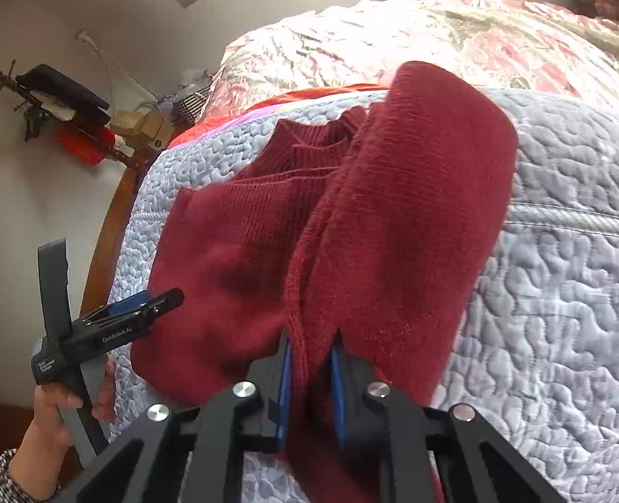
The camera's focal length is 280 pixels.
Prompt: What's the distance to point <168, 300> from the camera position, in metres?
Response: Point <168, 300> has a depth from the camera of 0.236 metres.

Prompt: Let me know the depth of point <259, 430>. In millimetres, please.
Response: Point <259, 430> lies at roughly 63 millimetres from the camera.

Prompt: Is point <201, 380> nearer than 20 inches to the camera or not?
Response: yes

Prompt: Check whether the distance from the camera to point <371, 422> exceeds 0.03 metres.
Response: yes

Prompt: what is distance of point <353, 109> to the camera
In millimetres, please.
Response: From the lens, point <353, 109> is about 227 millimetres away.

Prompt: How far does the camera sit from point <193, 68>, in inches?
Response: Point <193, 68> is at a depth of 67.1 inches.

